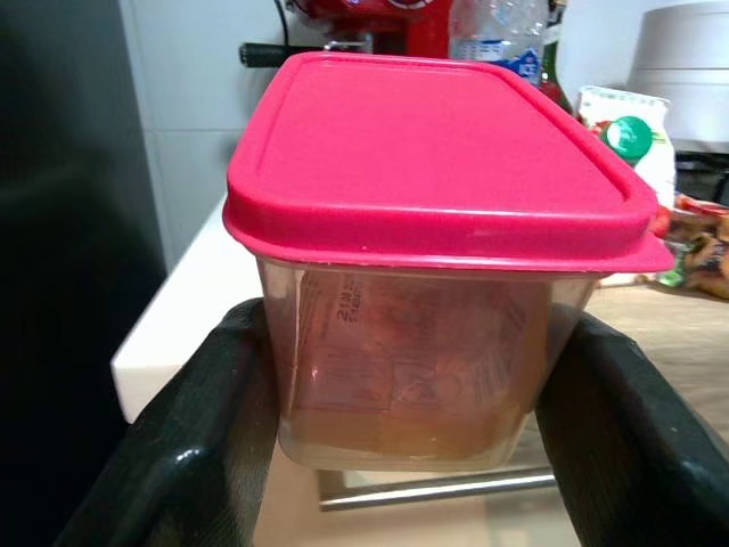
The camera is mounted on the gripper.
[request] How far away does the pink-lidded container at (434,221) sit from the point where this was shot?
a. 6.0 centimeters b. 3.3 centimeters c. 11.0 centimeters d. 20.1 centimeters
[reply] a.
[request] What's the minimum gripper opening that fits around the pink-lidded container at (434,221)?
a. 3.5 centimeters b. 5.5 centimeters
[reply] b.
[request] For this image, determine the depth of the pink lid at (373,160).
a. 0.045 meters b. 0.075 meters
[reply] b.
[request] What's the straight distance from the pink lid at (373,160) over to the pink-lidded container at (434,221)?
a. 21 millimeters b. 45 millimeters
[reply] a.
